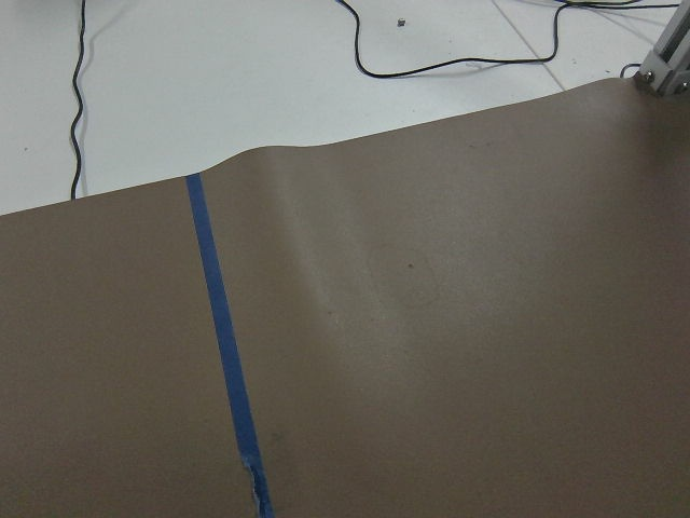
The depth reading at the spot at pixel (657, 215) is 34 centimeters.
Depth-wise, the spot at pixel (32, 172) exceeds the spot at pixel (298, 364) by 21 centimeters.
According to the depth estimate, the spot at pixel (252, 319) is 30 centimeters from the camera.
